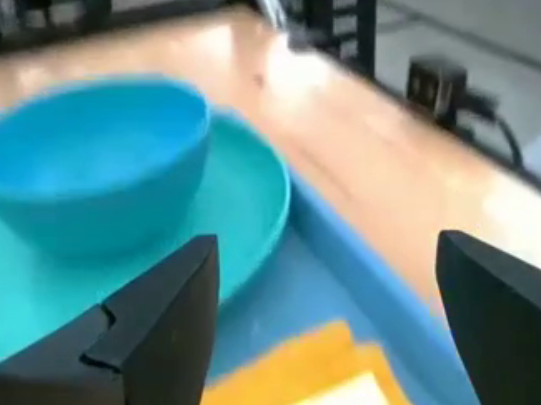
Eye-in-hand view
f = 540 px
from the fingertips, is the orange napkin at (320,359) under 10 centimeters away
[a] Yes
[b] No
b
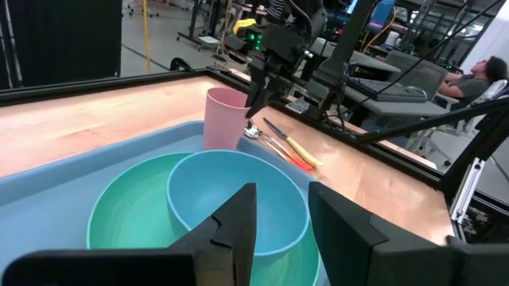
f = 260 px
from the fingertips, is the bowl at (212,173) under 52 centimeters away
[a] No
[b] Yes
b
